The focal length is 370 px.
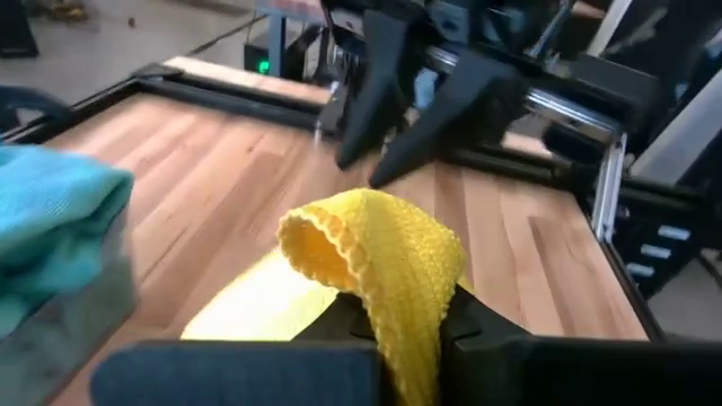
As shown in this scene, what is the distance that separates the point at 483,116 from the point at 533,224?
1.177 feet

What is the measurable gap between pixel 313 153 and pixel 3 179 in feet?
1.205

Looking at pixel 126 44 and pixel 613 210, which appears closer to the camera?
pixel 613 210

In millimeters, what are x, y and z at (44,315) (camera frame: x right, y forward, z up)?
(-185, 209, -63)

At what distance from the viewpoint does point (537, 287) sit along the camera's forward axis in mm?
402

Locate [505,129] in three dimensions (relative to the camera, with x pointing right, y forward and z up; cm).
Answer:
(7.2, 18.5, 3.9)

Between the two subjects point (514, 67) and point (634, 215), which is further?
point (634, 215)

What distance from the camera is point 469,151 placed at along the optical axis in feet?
1.950

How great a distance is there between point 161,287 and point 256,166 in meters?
0.213

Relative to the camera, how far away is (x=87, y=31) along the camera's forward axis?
3231 millimetres

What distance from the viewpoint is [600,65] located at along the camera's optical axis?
5.93 inches

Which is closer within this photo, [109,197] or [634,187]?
[109,197]

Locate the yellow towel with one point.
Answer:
(397, 296)

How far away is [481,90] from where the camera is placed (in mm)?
165

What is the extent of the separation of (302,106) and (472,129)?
1.568 feet

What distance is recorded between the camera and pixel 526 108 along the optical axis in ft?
0.588

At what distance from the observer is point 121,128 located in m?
0.505

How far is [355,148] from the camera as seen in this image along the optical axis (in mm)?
185
